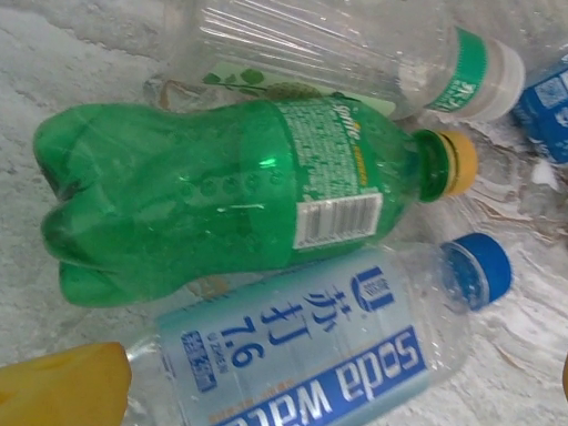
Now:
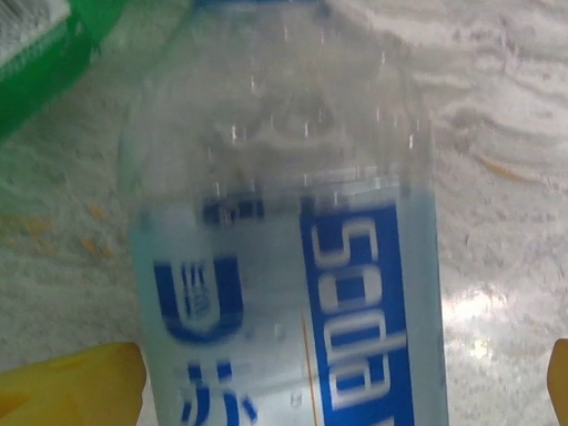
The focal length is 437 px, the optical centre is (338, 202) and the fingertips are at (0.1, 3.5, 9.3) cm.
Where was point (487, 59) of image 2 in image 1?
[510, 293]
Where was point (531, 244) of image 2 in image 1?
[516, 409]
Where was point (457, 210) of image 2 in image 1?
[481, 375]
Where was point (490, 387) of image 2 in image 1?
out of view
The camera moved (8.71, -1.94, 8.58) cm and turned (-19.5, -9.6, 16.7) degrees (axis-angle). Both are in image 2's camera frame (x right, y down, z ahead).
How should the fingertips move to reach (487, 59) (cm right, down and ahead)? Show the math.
Same point in image 1: (510, 293)
Lens distortion: small
With the camera's turn undone = (510, 293) rotated by (19.5, 9.6, -16.7) degrees = (601, 76)
Disparity in x = 601 - 487 = 114 px
Pixels from centre = 601 - 338 = 263 px
Depth = (focal length * move right - pixels from centre * move ahead) / disparity = (437 * 8.71 - 263 * 8.58) / 114 = (3806.27 - 2256.54) / 114 = 1549.73 / 114 = 13.6 cm
Right of the camera = (x - centre x) * depth / focal length = (487 - 338) * 13.6 / 437 = 4.6 cm
Down from the camera = (y - centre y) * depth / focal length = (59 - 202) * 13.6 / 437 = -4.5 cm
From the fingertips = (right, down, depth) - fingertips = (4.6, -4.5, 13.6) - (0.1, 3.5, 9.3) = (4.5, -8.0, 4.3) cm
Would closing now pinch that exact spot? no
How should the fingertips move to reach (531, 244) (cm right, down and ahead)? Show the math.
Same point in image 1: (516, 409)
Lens distortion: small
With the camera's turn undone = (516, 409) rotated by (19.5, 9.6, -16.7) degrees = (623, 190)
Disparity in x = 623 - 531 = 92 px
Pixels from centre = 623 - 338 = 285 px
Depth = (focal length * move right - pixels from centre * move ahead) / disparity = (437 * 8.71 - 285 * 8.58) / 92 = (3806.27 - 2445.3) / 92 = 1360.97 / 92 = 14.8 cm
Right of the camera = (x - centre x) * depth / focal length = (531 - 338) * 14.8 / 437 = 6.5 cm
Down from the camera = (y - centre y) * depth / focal length = (244 - 202) * 14.8 / 437 = 1.4 cm
From the fingertips = (right, down, depth) - fingertips = (6.5, 1.4, 14.8) - (0.1, 3.5, 9.3) = (6.4, -2.1, 5.5) cm
Would closing now pinch that exact spot? no
